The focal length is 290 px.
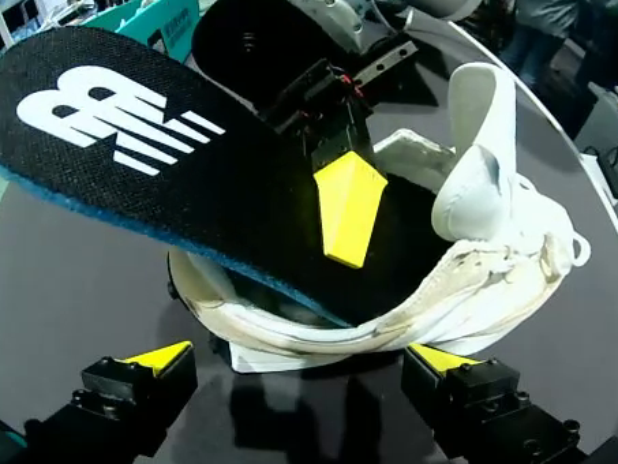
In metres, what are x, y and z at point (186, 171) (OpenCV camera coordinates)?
(-0.033, -0.017, 0.072)

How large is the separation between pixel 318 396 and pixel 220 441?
7.5 centimetres

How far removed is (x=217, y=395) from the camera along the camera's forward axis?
166 mm

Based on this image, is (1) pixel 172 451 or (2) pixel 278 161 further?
(1) pixel 172 451

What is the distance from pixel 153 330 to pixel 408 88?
40.3 centimetres

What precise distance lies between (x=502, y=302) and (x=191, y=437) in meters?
0.217

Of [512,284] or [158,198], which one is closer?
[158,198]

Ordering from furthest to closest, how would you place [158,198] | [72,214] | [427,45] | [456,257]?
1. [427,45]
2. [72,214]
3. [456,257]
4. [158,198]

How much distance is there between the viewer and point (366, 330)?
0.109m

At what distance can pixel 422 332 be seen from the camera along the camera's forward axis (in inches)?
4.78

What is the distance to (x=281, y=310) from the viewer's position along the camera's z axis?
0.121 meters

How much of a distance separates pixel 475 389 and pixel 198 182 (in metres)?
0.094

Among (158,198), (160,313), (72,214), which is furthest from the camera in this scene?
(72,214)

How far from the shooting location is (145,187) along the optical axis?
62mm

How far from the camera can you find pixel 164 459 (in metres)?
0.138

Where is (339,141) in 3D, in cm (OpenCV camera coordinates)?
(1.2, -3.6, 11.1)

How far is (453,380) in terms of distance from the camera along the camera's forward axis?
6.7 centimetres

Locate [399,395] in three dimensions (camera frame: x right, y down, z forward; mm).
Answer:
(60, 107, 163)

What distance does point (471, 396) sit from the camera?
5.9 cm

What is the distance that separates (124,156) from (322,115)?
3.96 inches

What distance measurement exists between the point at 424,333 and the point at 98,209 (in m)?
0.136

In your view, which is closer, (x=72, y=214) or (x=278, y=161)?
(x=278, y=161)

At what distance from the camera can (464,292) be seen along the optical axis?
0.114 metres
